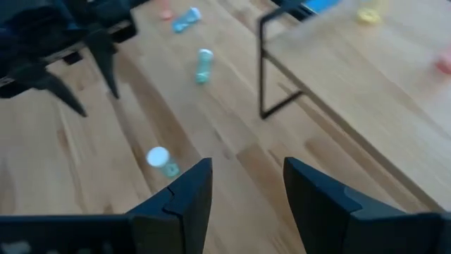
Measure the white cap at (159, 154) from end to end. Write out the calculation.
True size ~ 2.7 cm
Edge pixels: (150, 164), (166, 149)
Size in pixels = sqrt((166 - 150)**2 + (164 - 149)**2) = 22 px
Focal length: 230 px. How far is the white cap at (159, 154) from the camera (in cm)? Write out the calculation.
Depth = focal length * true size / size in pixels = 230 * 2.7 / 22 = 28.2 cm
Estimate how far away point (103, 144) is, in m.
0.376
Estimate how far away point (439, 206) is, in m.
0.155
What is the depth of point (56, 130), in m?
0.400
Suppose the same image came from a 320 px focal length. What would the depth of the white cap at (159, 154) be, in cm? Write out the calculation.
Depth = focal length * true size / size in pixels = 320 * 2.7 / 22 = 39.3 cm
